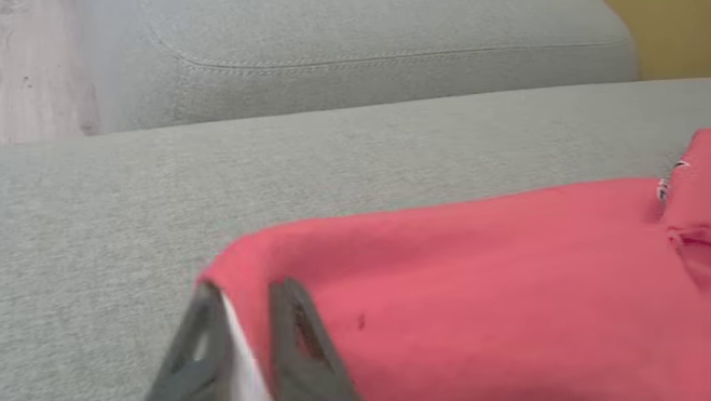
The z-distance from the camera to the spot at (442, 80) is 518 millimetres.
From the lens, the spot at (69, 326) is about 164 millimetres away.
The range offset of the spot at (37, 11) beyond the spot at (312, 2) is 639 millimetres.
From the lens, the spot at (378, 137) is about 307 millimetres away.
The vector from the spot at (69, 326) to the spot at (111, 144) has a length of 126 millimetres.
